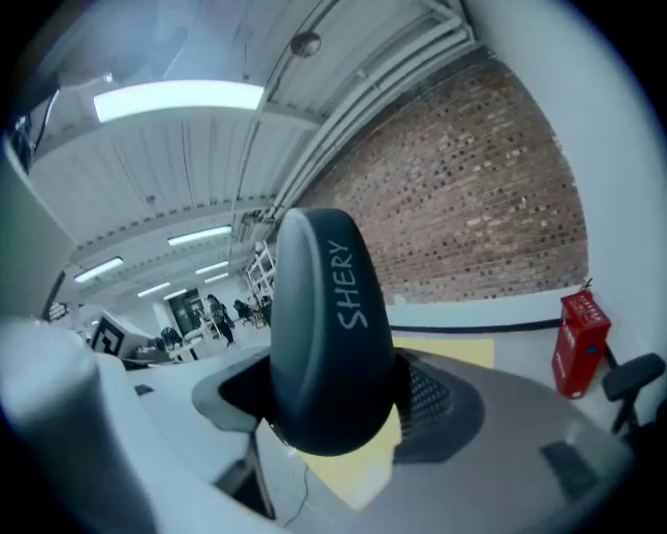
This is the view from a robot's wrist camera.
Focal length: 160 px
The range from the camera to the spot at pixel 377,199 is 1.697 metres.
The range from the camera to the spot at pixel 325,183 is 2.169 metres.
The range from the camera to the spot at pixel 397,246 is 1.716 metres.
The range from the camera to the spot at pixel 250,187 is 2.362 metres.
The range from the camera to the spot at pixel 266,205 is 2.859 metres.
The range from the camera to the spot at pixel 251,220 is 3.140 metres.
